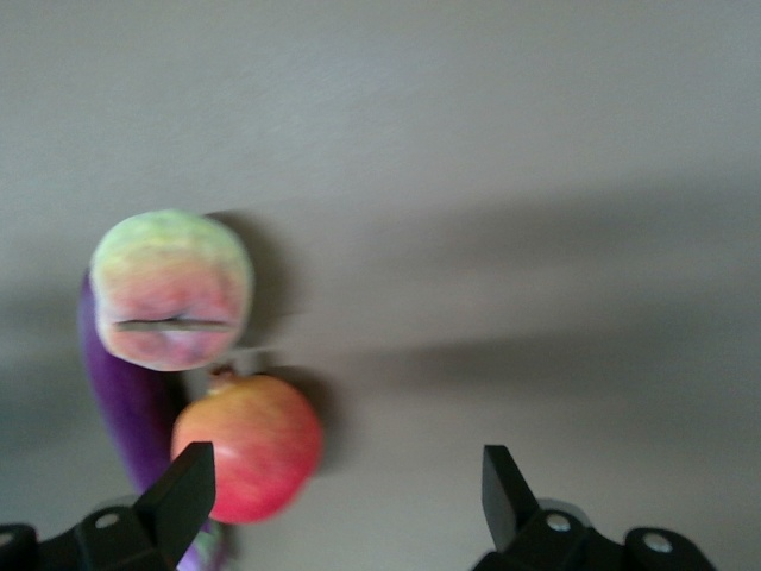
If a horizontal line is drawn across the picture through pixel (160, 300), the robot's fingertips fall below it.
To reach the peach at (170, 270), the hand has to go left.
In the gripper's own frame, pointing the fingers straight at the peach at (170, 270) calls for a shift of 83 mm to the left and 62 mm up.
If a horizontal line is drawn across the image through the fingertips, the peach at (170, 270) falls above it.
